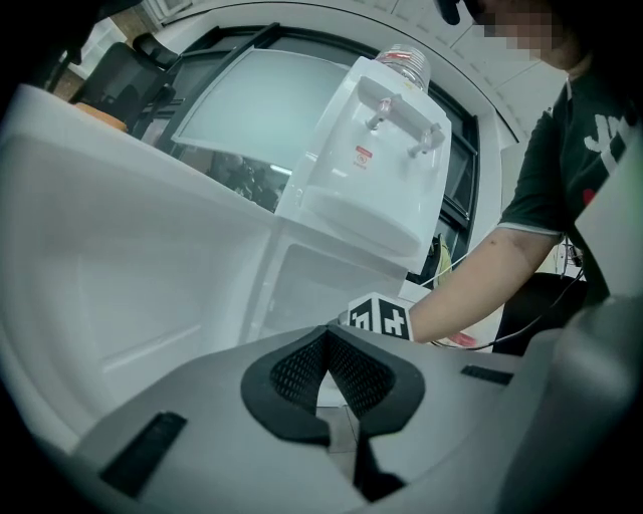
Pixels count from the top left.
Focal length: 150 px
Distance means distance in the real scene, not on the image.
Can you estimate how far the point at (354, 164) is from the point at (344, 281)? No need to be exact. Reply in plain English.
The distance from the point at (344, 281) to the point at (354, 164) is 24 cm.

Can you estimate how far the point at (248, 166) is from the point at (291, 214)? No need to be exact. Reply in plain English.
The distance from the point at (291, 214) to the point at (248, 166) is 100 cm.

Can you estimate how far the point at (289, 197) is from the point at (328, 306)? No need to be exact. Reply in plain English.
The distance from the point at (328, 306) to the point at (289, 197) is 26 cm.

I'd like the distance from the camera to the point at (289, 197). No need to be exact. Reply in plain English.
The camera is separated from the point at (289, 197) by 21 cm.

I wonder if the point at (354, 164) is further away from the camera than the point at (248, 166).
No

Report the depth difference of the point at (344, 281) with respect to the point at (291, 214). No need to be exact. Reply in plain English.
Along the viewing axis, the point at (344, 281) lies beyond the point at (291, 214) by 12 cm.

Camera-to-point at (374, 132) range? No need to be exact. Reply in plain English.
The depth at the point at (374, 132) is 25 cm.

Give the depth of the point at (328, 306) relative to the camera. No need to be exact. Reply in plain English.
From the lens, the point at (328, 306) is about 36 cm away.

